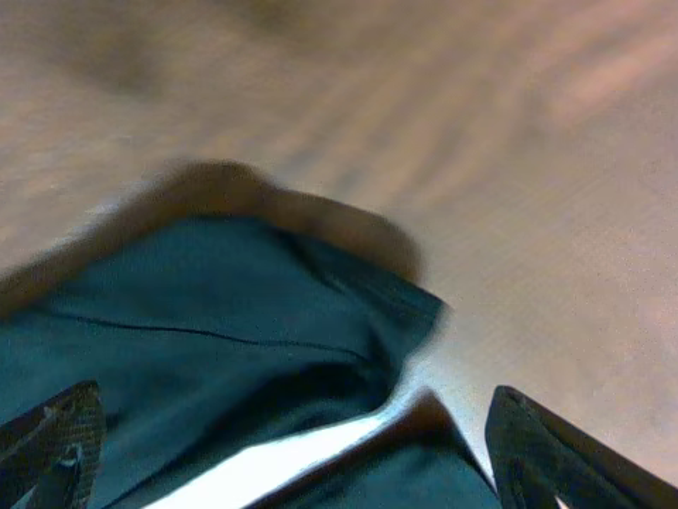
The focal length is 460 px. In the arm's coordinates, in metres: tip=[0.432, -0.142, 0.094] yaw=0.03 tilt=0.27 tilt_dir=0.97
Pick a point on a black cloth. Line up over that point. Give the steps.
Black cloth: at (240, 334)
Going straight down, the gripper lands at: (257, 283)
Gap right in the image ~ -0.008 m
Gap up in the image ~ -0.023 m
Image right, in the arm's axes = (cos(yaw), sin(yaw)) = (cos(0.03), sin(0.03)) = (1.000, 0.030)
Image up, in the arm's axes = (-sin(yaw), cos(yaw)) = (-0.030, 1.000)
Move = gap right * image right + gap up * image up = -0.008 * (1.000, 0.030) + (-0.023) * (-0.030, 1.000) = (-0.007, -0.023) m
New position = tip + move = (0.432, -0.142) + (-0.007, -0.023) = (0.425, -0.165) m
Length of the move = sqrt((-0.007)**2 + (-0.023)**2) = 0.024 m
Lined up to begin with (within 0.02 m)? 0.024 >= 0.02, so no
